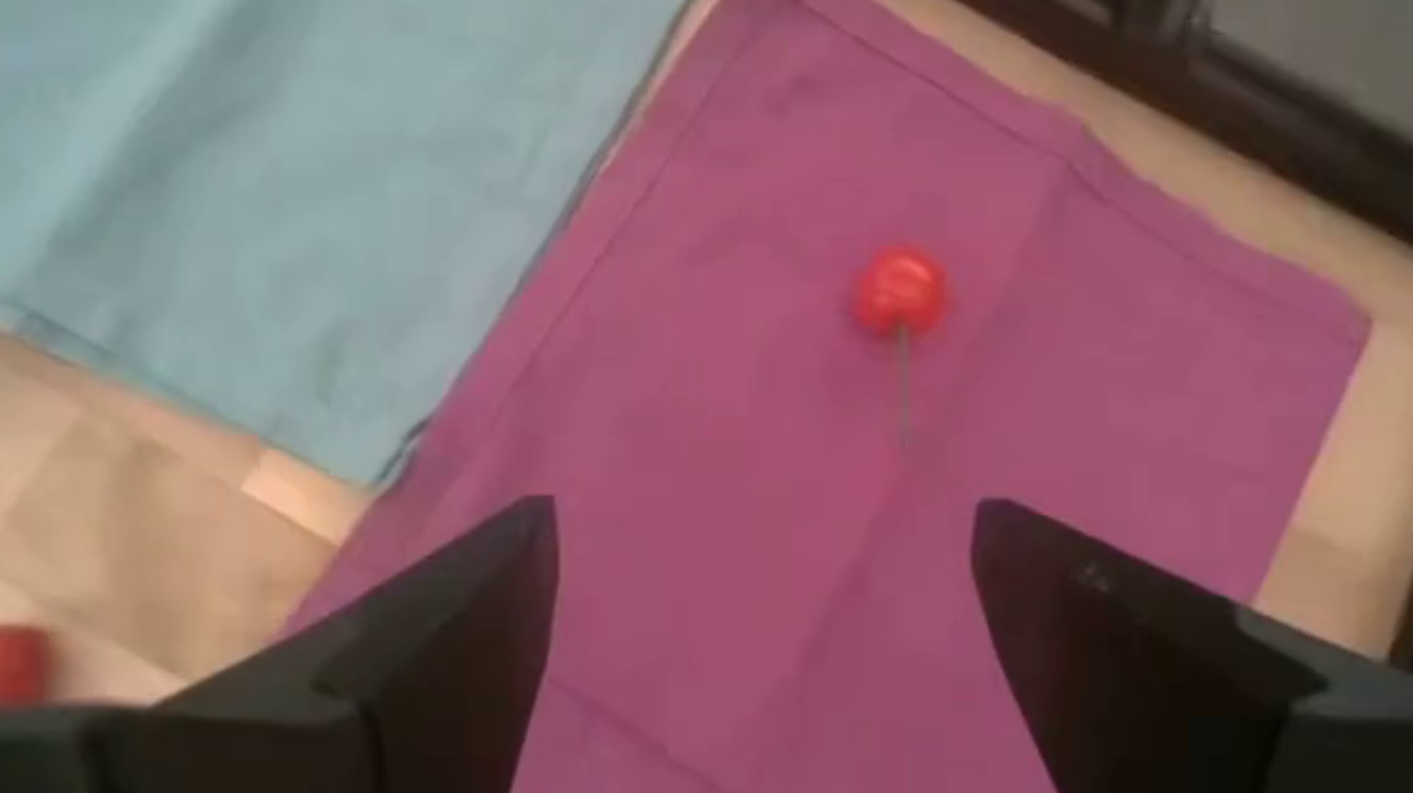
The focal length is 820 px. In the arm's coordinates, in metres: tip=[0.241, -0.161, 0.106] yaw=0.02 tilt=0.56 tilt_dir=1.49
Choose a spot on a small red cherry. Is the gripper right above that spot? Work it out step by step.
Small red cherry: pixel (901, 286)
Spot straight below the gripper: (720, 549)
Offset right in the picture ≈ 0.049 m
Offset up in the picture ≈ 0.071 m
Picture right, in the arm's axes = (cos(yaw), sin(yaw)) = (cos(0.02), sin(0.02)) = (1.000, 0.020)
Picture up, in the arm's axes = (-sin(yaw), cos(yaw)) = (-0.020, 1.000)
Move = offset right * picture right + offset up * picture up = 0.049 * (1.000, 0.020) + 0.071 * (-0.020, 1.000) = (0.048, 0.072) m
Target = tip + move = (0.241, -0.161) + (0.048, 0.072) = (0.289, -0.089) m
Length of the move = sqrt(0.048^2 + 0.072^2) = 0.087 m
Lined up (within 0.02 m)? 0.087 >= 0.02, so no
